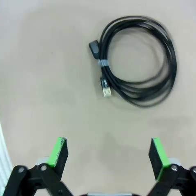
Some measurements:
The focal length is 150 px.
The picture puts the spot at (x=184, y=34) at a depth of 10.4 in.
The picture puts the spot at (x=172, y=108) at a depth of 10.0 in.
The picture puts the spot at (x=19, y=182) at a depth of 2.8 in.
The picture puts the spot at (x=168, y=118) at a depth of 9.9 in.
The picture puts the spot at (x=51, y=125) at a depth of 10.0 in.
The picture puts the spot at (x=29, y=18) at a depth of 10.5 in.
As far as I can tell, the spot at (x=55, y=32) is 10.4 in from the camera.
